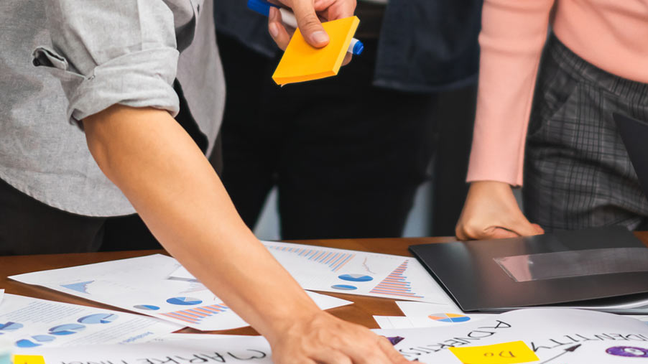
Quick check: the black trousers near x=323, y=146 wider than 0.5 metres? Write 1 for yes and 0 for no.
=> 0
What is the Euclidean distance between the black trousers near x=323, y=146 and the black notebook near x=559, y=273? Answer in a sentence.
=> The distance is about 0.64 metres.
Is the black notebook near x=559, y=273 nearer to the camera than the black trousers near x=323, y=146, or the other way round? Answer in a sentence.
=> The black notebook is nearer.
